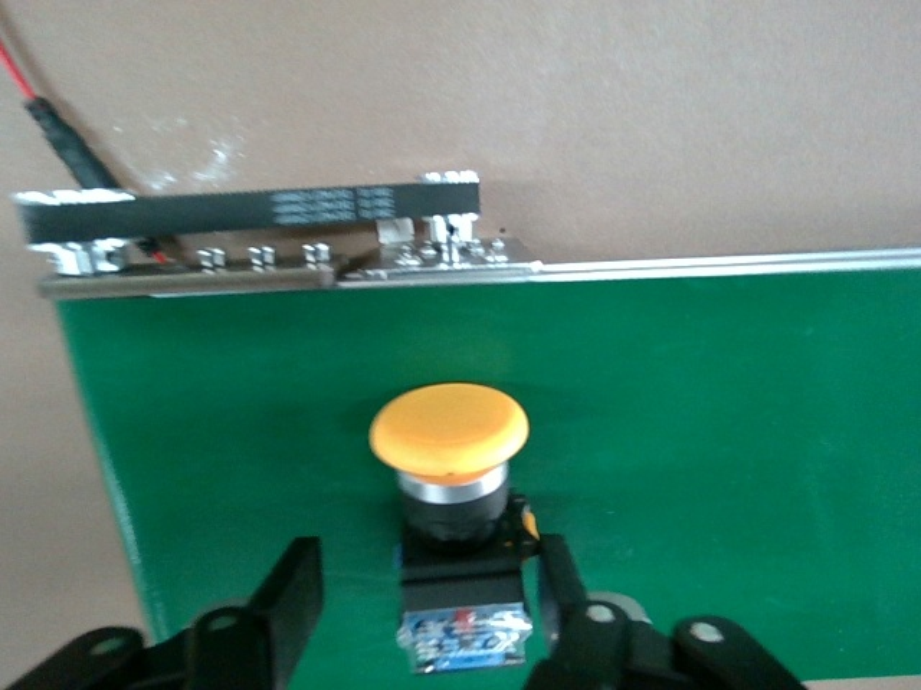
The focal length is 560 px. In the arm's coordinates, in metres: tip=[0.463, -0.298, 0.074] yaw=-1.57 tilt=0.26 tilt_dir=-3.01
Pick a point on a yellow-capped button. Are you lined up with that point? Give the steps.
Yellow-capped button: pixel (449, 433)
Going straight down, the gripper lands at: (430, 561)
Offset right in the image ≈ 0.007 m
Offset up in the image ≈ 0.046 m
Image right, in the arm's axes = (cos(yaw), sin(yaw)) = (cos(-1.57), sin(-1.57)) = (0.001, -1.000)
Image up, in the arm's axes = (-sin(yaw), cos(yaw)) = (1.000, 0.001)
Move = offset right × image right + offset up × image up = 0.007 × (0.001, -1.000) + 0.046 × (1.000, 0.001) = (0.046, -0.007) m
Target = tip + move = (0.463, -0.298) + (0.046, -0.007) = (0.509, -0.305) m
Length of the move = √(0.046² + (-0.007)²) = 0.047 m
Lined up (within 0.02 m)? 0.047 ≥ 0.02, so no
